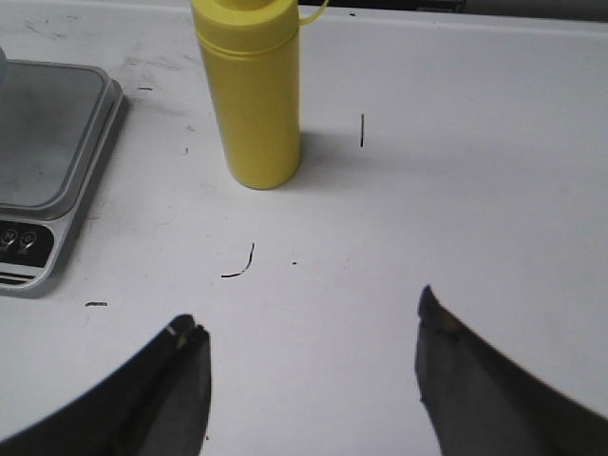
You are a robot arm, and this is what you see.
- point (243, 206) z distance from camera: 15.1 inches.
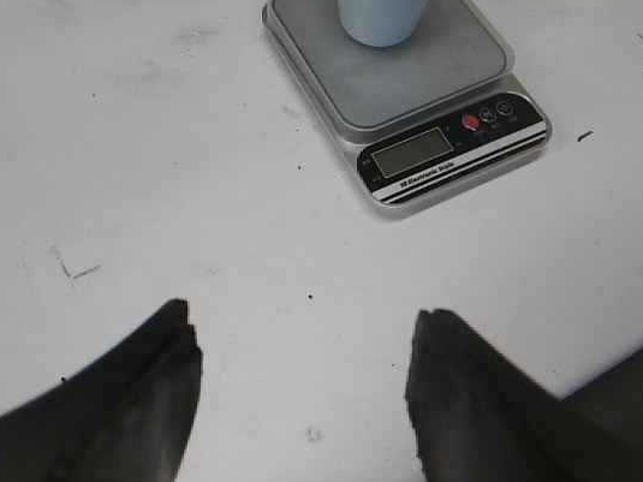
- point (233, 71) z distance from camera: 17.6 inches.
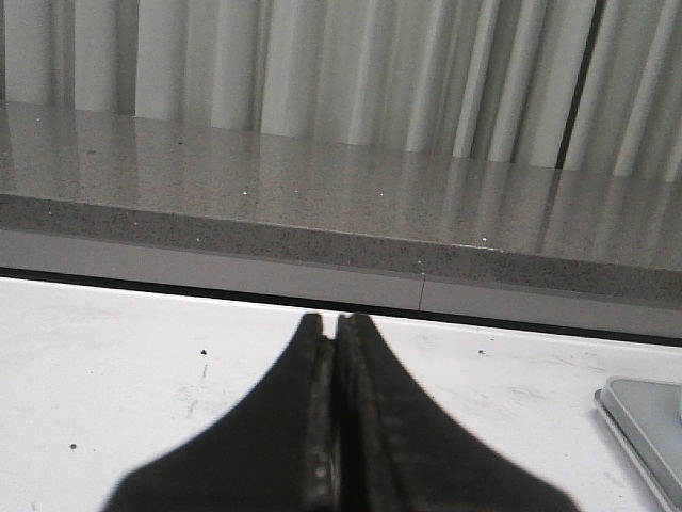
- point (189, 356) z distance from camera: 18.9 inches.
